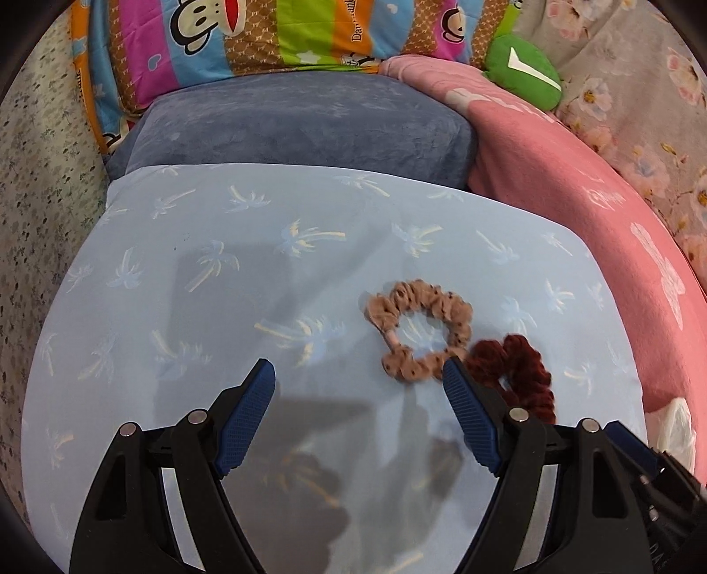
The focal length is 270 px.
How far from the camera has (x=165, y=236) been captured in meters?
0.198

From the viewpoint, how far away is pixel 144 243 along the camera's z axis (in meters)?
0.191

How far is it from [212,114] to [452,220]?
41.1 centimetres

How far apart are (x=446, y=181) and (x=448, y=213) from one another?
1.320 ft

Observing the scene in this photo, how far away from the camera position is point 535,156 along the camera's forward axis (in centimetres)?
39.2

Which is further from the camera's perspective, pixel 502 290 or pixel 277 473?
pixel 502 290

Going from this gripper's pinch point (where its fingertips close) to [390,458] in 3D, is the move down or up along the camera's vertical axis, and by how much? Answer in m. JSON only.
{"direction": "down", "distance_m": 0.063}

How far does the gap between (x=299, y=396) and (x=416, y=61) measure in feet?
2.981

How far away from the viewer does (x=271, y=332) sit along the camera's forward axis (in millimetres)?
167

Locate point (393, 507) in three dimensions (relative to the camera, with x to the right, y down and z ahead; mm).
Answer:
(19, 125, 117)

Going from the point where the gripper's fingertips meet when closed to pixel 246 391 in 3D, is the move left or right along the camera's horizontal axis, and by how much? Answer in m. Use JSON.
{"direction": "left", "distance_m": 0.041}

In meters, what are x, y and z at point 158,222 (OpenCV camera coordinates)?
(-0.197, -0.065, 0.207)

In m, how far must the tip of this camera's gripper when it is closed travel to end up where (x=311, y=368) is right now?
0.042

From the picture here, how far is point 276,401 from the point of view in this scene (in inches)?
5.63

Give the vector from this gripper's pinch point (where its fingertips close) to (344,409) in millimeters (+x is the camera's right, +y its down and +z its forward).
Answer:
(-8, 35, 17)

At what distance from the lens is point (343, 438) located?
0.137 meters

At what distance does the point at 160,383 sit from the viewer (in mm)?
133

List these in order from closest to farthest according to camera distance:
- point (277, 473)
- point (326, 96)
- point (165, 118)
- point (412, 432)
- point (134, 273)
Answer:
point (277, 473) < point (412, 432) < point (134, 273) < point (165, 118) < point (326, 96)

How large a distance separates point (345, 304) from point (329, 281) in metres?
0.022

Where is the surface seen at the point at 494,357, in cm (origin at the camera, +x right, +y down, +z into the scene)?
(8.8, 4.4, 15.7)

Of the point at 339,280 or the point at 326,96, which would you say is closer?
the point at 339,280

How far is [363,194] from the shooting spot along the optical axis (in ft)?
0.846

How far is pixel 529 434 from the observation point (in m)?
0.061

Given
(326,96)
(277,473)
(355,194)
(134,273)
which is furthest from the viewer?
(326,96)

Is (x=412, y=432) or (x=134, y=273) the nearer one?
(x=412, y=432)

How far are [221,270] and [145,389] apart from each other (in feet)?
0.349

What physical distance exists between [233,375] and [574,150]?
839mm
